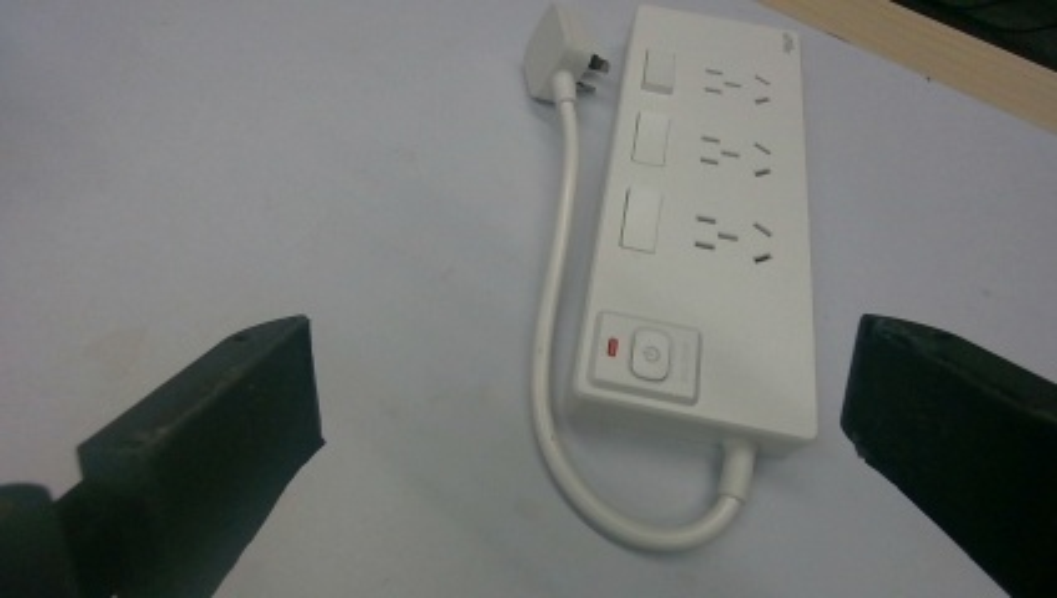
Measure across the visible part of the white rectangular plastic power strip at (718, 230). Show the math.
Physical size: about 8.4 cm
Edge pixels: (602, 212), (809, 245)
Apparent size = sqrt((809 - 602)^2 + (245 - 212)^2) = 210 px
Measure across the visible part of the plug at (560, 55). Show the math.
Physical size: about 3.8 cm
Edge pixels: (526, 79), (590, 36)
Apparent size = sqrt((590 - 526)^2 + (79 - 36)^2) = 77 px
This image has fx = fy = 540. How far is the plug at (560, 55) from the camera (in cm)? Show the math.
Depth = focal length * physical size / apparent size = 540 * 3.8 / 77 = 26.6 cm
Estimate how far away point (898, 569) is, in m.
0.187
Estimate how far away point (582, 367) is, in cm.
18.9
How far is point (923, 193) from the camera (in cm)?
26.3
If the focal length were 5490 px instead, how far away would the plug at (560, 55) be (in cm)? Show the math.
Depth = focal length * physical size / apparent size = 5490 * 3.8 / 77 = 270.9 cm
